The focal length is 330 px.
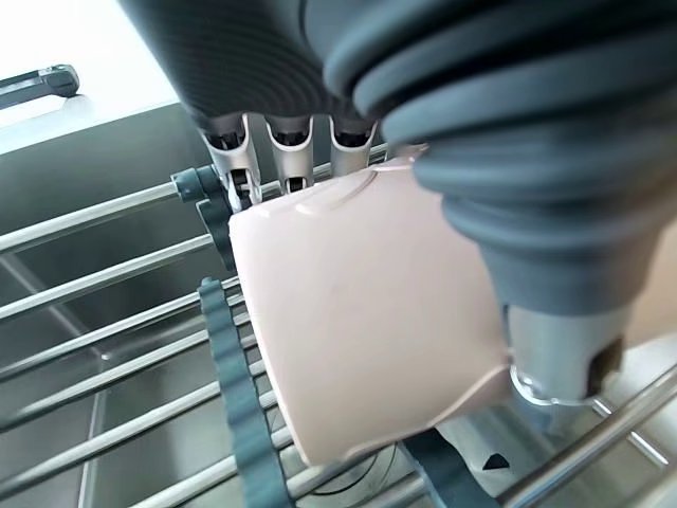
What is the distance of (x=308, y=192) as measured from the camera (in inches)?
3.23

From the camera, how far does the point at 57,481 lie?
130 millimetres

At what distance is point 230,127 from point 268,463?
4.22 inches

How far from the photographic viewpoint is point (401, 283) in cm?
7.8

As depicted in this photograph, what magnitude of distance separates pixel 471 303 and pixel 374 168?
0.137ft

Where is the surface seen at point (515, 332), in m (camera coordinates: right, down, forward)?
(0.040, 0.014, 0.077)

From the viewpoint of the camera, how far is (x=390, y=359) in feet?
0.254

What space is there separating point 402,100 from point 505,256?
0.035 metres

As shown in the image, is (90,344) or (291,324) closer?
(291,324)

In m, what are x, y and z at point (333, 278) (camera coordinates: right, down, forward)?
(-0.002, 0.002, 0.077)

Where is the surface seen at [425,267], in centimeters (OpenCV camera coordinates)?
(2.0, -0.1, 7.9)

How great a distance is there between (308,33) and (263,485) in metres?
0.097

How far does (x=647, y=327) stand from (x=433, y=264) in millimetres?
56

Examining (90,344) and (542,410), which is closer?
(542,410)

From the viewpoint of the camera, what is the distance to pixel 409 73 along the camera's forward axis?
55 millimetres

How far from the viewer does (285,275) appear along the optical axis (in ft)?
0.253

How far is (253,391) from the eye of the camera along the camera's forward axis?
9.4 centimetres

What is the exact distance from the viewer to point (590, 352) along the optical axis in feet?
0.232

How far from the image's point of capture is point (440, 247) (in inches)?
3.11

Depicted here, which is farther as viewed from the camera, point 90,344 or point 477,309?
point 90,344

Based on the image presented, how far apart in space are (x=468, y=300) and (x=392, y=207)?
2.9cm
